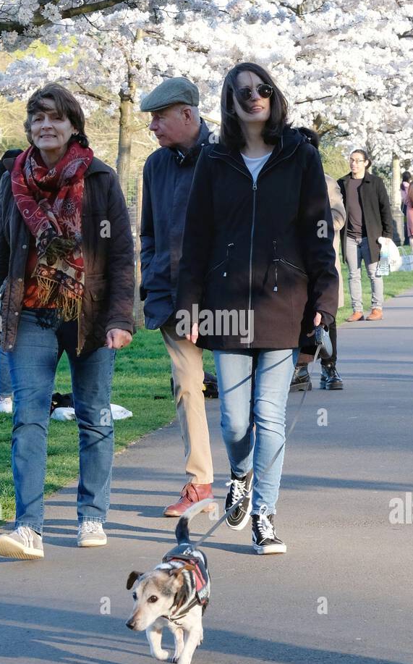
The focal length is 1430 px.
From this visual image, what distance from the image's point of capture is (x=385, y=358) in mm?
14167

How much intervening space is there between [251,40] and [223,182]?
20.4 m

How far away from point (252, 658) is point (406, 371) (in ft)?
28.0

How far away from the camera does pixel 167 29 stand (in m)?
21.4

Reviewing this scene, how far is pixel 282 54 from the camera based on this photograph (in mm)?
26808

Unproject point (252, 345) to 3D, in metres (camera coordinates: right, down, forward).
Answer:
(0.20, 0.06, 6.33)

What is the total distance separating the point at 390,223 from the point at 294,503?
1021 centimetres

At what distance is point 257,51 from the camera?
26.3 m

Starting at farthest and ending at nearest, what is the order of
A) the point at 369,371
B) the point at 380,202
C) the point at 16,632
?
the point at 380,202 → the point at 369,371 → the point at 16,632

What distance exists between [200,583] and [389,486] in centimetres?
322

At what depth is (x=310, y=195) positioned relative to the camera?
6333 mm

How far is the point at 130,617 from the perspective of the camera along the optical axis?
180 inches

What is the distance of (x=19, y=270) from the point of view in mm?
6355

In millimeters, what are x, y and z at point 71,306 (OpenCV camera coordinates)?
(-600, -113, 6397)

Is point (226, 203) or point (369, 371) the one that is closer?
point (226, 203)

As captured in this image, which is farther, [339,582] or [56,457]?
[56,457]

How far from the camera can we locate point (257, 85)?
6.18 m

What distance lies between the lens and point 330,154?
54.6 m

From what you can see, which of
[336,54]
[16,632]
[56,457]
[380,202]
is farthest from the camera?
[336,54]

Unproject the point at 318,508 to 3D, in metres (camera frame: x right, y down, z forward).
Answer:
(0.57, 0.90, 7.30)

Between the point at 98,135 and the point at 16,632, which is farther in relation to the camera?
the point at 98,135

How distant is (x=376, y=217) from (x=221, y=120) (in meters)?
11.0

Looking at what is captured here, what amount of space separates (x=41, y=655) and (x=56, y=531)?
1.96m
